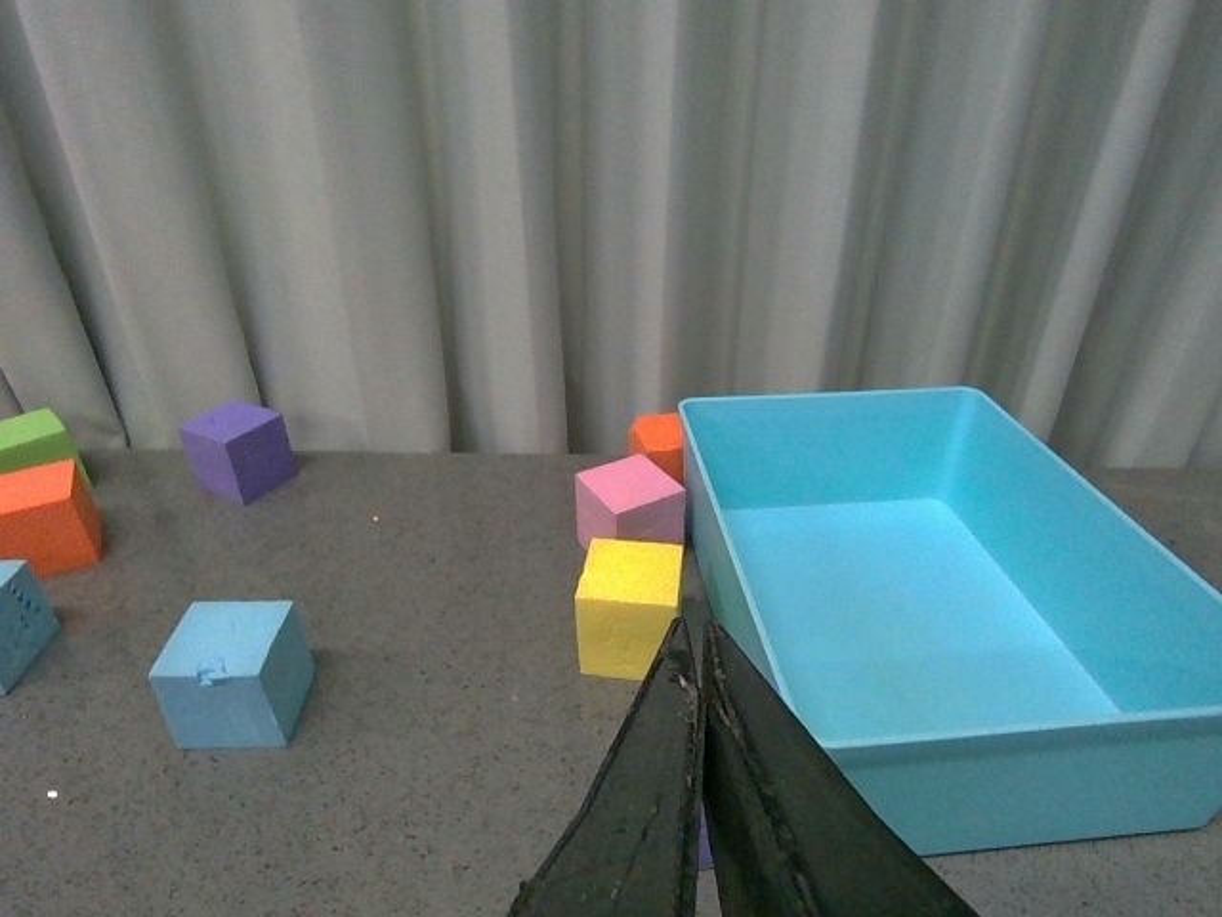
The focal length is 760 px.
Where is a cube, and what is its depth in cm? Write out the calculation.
Position in the image: (231, 677)
Endpoints: (149, 676), (312, 672)
Size in pixels = √((312 − 149)² + (676 − 672)²) = 163 px
True size ≈ 8.7 cm
Depth = focal length × true size ÷ size in pixels = 760 × 8.7 ÷ 163 = 40.6 cm
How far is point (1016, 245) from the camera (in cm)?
64.2
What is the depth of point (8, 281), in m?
0.634
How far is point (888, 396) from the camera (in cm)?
59.7
